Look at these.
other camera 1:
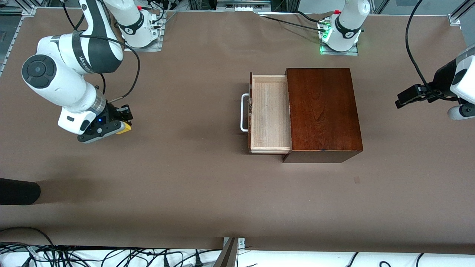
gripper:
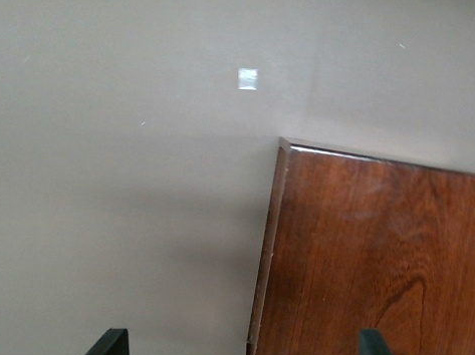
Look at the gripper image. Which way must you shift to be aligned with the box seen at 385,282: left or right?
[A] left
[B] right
B
